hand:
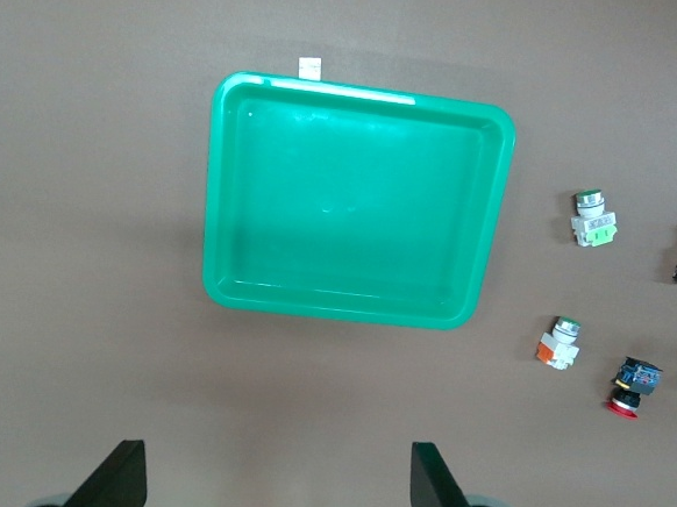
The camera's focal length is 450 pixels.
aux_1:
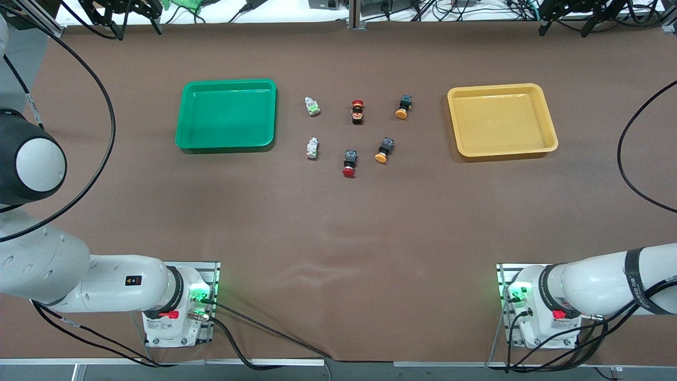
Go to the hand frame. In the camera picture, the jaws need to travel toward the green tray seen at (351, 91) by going up.
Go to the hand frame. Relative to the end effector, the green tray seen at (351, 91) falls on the right.
